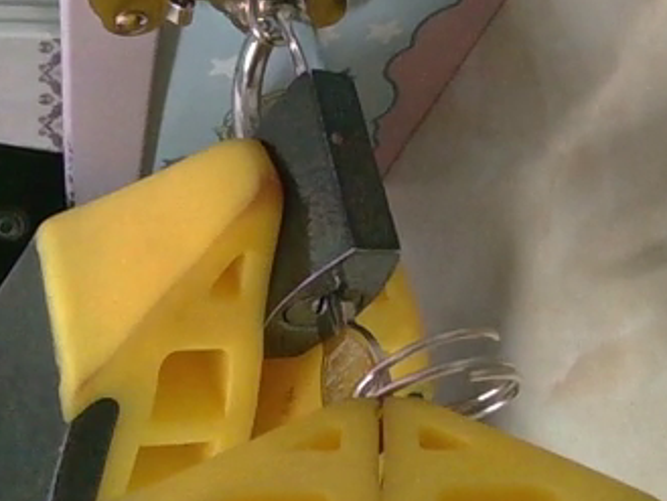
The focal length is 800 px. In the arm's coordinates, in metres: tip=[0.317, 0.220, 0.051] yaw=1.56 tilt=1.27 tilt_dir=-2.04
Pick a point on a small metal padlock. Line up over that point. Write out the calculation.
Small metal padlock: pixel (337, 242)
Spot straight below the gripper: (659, 398)
Gap right in the image ≈ -0.005 m
Gap up in the image ≈ 0.023 m
Image right, in the arm's axes = (cos(yaw), sin(yaw)) = (cos(1.56), sin(1.56)) = (0.011, 1.000)
Image up, in the arm's axes = (-sin(yaw), cos(yaw)) = (-1.000, 0.011)
Move = gap right × image right + gap up × image up = -0.005 × (0.011, 1.000) + 0.023 × (-1.000, 0.011) = (-0.023, -0.005) m
Target = tip + move = (0.317, 0.220) + (-0.023, -0.005) = (0.294, 0.215) m
Length of the move = √((-0.023)² + (-0.005)²) = 0.024 m
Lined up already (within 0.02 m)? 0.024 ≥ 0.02, so no
